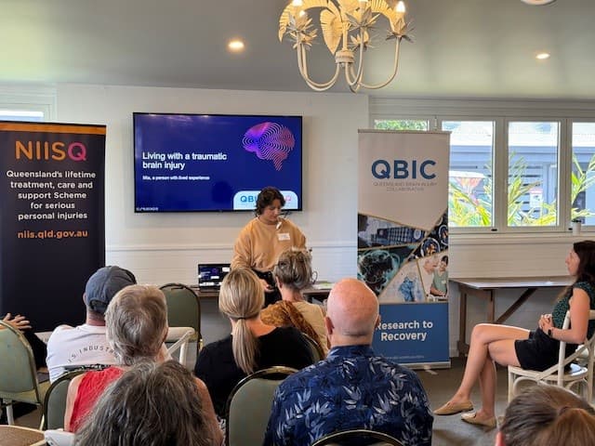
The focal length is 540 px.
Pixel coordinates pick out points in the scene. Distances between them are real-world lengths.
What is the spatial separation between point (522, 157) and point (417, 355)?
254 centimetres

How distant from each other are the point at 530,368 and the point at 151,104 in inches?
150

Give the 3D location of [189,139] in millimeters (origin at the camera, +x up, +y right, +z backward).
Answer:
(768, -1000, -4945)

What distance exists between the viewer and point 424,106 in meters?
5.61

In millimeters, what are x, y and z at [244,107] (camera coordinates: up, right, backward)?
(1110, -504, -5137)

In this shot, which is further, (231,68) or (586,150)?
(586,150)

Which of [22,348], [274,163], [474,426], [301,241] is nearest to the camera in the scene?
[22,348]

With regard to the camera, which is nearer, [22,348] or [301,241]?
[22,348]

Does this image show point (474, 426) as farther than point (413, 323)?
No

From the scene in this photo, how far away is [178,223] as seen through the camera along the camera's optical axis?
16.6 feet

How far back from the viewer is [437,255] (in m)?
4.77

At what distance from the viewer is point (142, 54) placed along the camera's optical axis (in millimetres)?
4012

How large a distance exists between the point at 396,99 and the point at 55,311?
377cm

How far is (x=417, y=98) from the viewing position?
219 inches

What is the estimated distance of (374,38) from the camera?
3703mm

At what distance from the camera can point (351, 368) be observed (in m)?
1.57

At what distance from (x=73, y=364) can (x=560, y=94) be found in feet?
17.3

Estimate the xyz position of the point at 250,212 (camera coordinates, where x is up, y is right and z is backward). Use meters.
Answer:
(0.10, -0.45, -5.14)

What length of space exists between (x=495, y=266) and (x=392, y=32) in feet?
12.4

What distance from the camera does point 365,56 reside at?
412cm

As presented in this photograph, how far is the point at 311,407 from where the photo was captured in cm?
153

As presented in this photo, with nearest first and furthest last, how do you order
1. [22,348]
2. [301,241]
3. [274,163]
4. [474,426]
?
[22,348], [474,426], [301,241], [274,163]

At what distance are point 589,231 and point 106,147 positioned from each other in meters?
5.11
